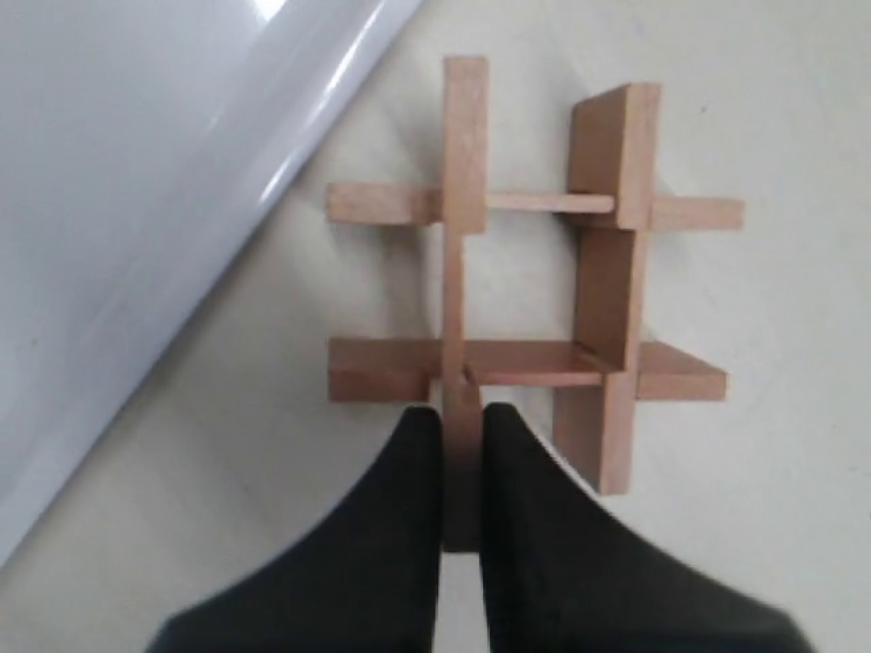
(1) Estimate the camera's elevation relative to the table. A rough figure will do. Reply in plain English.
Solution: The camera is at 13 cm.
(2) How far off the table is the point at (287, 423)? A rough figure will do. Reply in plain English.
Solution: Its height is 0 cm.
